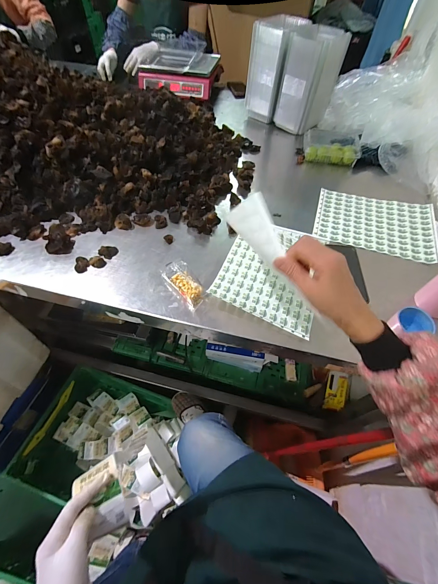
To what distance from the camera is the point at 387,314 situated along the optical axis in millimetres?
517

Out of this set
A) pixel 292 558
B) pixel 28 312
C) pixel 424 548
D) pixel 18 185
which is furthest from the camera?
pixel 28 312

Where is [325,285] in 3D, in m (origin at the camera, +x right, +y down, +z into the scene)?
(0.126, -0.008, 0.313)

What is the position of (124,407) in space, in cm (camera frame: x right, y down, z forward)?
(-37.2, 45.8, 104.7)

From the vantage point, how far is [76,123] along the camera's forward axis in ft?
2.289

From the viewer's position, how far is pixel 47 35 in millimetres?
1364

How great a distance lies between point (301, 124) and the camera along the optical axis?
0.930m

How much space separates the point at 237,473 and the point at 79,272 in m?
0.494

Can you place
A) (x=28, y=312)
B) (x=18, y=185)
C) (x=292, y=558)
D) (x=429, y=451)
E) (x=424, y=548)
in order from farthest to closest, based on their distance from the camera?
(x=28, y=312) > (x=18, y=185) > (x=424, y=548) > (x=292, y=558) > (x=429, y=451)

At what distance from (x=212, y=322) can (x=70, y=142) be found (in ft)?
1.885

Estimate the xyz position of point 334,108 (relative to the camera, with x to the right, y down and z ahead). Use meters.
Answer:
(0.431, -0.685, 0.990)

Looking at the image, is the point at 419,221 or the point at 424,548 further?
the point at 419,221

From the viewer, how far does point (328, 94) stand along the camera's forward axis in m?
0.931

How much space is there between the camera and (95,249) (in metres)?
0.603

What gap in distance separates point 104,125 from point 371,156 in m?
0.785

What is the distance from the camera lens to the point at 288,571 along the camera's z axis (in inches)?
14.09

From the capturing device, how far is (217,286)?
1.780ft

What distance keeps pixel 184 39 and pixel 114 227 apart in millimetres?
1152

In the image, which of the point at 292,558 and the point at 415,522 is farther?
the point at 415,522

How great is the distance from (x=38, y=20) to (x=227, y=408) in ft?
6.788

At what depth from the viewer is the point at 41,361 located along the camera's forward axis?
94.4cm

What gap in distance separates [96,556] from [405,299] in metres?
0.999

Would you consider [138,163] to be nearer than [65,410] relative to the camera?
Yes
